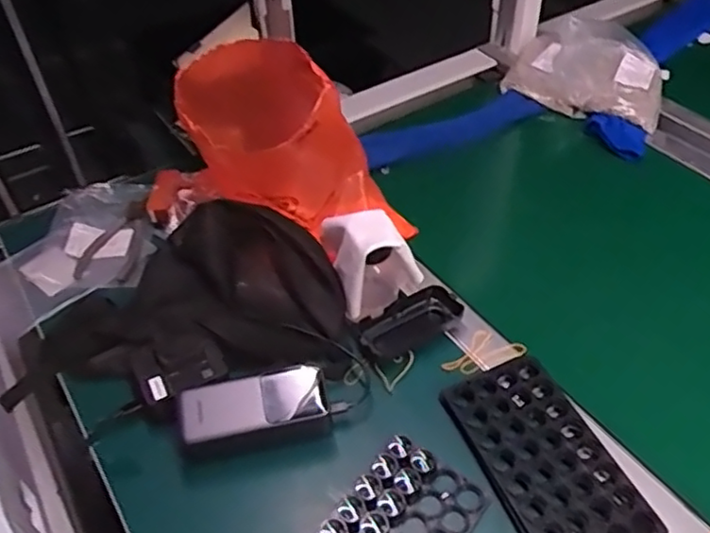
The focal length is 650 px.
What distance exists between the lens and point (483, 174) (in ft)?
3.95

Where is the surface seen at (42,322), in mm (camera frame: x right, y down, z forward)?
(-325, 58, 689)

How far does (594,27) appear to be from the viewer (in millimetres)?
951

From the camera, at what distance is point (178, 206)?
2.583ft

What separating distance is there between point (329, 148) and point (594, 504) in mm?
397

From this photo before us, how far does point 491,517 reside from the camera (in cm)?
54.1

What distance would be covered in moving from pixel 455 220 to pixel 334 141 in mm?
688

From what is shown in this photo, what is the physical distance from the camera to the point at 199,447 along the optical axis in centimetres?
56.1

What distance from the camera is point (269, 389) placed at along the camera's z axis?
576mm

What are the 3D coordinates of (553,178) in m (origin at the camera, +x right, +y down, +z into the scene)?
(0.324, -0.144, 1.060)

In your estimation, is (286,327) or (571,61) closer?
(286,327)

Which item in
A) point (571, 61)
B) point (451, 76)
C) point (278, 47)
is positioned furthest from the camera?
point (451, 76)

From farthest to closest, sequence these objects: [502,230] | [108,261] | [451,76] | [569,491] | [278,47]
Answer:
[502,230] → [451,76] → [108,261] → [278,47] → [569,491]

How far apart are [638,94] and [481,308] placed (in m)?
0.57

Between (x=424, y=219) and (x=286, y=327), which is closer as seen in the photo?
(x=286, y=327)

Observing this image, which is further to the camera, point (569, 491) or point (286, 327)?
point (286, 327)

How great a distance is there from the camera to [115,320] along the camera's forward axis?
67.2 centimetres

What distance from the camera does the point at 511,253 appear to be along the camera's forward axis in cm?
130.1

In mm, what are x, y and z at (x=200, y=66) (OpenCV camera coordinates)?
(-156, -202, 665)

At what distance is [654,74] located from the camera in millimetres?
937

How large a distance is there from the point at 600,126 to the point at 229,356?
58.6 cm

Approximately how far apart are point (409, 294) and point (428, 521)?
0.23 meters

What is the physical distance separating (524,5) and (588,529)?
79.3 centimetres
